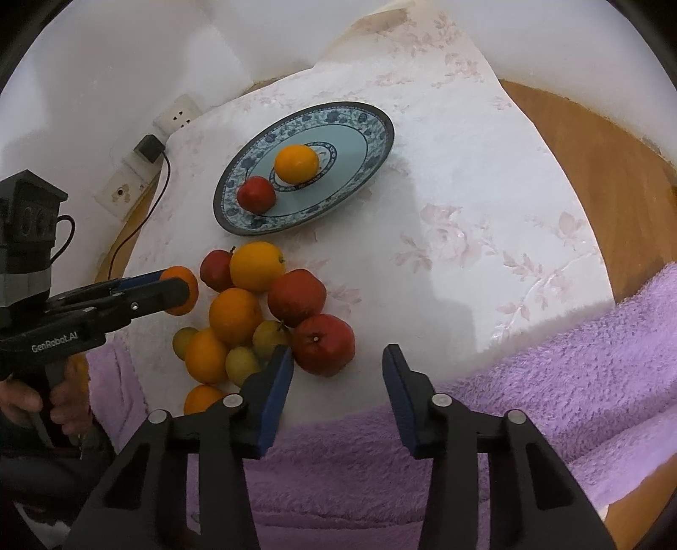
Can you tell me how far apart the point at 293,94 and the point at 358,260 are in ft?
1.07

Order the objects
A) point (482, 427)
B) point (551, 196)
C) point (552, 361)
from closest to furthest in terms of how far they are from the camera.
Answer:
point (482, 427), point (552, 361), point (551, 196)

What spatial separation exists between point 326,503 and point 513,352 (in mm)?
122

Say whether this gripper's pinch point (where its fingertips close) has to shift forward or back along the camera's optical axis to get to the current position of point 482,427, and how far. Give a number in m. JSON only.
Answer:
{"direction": "back", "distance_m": 0.065}

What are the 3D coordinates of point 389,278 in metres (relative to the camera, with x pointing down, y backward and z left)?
(-0.006, -0.150, -0.030)

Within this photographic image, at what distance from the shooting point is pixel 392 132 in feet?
0.58

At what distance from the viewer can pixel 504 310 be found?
4.71 inches

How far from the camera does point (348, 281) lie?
15.9 cm

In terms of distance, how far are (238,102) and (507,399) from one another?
49.8 centimetres

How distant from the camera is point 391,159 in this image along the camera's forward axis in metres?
0.19

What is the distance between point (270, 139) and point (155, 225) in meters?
0.20

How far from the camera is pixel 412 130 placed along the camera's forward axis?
19.9 centimetres

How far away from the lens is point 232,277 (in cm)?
16.3

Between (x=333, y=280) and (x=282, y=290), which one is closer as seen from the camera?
(x=282, y=290)

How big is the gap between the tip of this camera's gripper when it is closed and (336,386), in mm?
19

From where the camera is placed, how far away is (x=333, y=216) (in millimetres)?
183

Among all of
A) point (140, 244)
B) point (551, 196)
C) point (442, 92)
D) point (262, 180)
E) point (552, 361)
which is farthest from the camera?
point (140, 244)

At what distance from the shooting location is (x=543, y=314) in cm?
11.0

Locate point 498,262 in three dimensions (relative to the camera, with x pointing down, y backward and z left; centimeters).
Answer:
(-1.5, -13.1, -9.3)

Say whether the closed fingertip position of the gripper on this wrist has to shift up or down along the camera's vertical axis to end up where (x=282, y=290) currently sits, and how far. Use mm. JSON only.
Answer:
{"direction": "up", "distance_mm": 35}

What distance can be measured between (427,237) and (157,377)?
247 mm

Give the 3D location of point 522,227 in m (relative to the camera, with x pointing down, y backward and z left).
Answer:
(-0.038, -0.132, -0.117)

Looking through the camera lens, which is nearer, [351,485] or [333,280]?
[351,485]

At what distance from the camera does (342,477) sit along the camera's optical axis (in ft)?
0.34

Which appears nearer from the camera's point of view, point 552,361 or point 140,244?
point 552,361

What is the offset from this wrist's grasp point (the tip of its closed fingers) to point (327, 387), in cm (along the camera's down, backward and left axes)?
(1.9, -0.8, 0.7)

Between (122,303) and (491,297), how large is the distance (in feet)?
0.66
